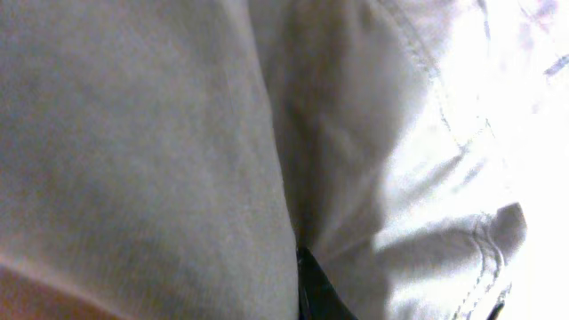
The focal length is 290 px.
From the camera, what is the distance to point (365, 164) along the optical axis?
135mm

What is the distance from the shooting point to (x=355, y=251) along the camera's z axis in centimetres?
13.5

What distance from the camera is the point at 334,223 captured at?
125 mm

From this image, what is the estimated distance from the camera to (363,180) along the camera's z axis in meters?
0.133

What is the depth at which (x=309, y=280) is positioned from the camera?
72mm

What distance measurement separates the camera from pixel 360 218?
0.440 feet

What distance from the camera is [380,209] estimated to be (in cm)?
14.1

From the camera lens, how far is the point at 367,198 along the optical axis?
5.32 inches

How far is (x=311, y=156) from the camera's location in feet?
0.413
